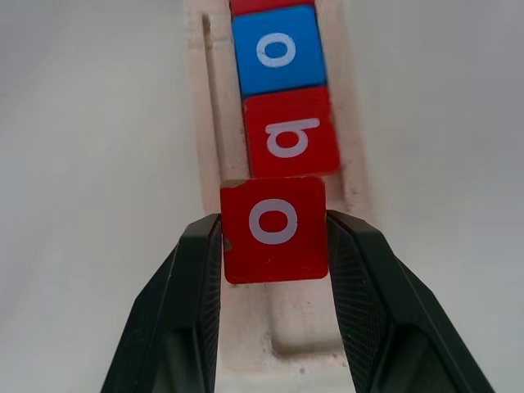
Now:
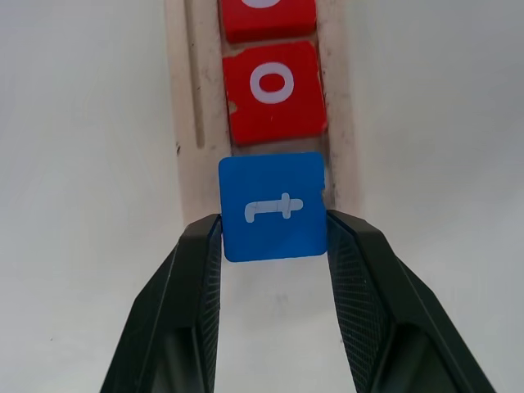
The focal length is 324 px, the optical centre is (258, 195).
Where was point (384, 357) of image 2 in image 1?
on the gripper
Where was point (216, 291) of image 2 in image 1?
on the gripper
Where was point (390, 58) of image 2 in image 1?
[413, 170]
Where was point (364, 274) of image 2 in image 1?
on the gripper
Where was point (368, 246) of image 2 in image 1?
on the gripper
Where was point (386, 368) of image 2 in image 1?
on the gripper
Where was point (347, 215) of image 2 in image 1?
on the gripper
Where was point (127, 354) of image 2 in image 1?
on the gripper
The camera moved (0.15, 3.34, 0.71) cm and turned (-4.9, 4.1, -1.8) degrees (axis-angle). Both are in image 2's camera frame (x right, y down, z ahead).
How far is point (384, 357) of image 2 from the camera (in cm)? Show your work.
Match in image 1: it moves with the camera, so can't triangulate
Depth ≈ 6.0 cm
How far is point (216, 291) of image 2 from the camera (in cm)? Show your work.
Match in image 1: it moves with the camera, so can't triangulate
Depth ≈ 8.2 cm
